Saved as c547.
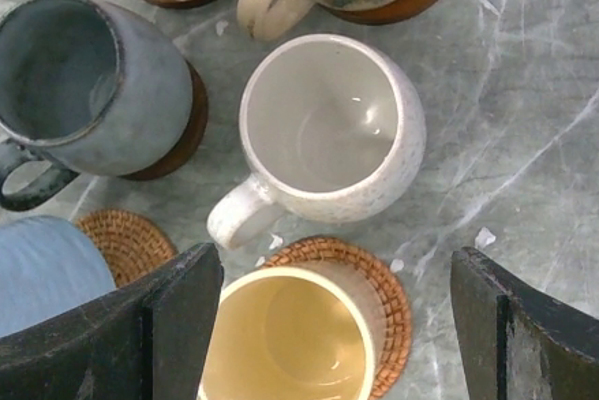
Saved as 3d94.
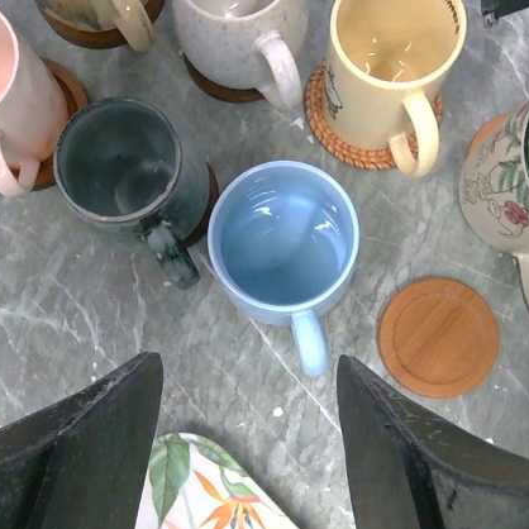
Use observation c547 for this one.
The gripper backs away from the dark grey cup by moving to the right.
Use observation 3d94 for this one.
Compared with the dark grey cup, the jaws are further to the right in the image.
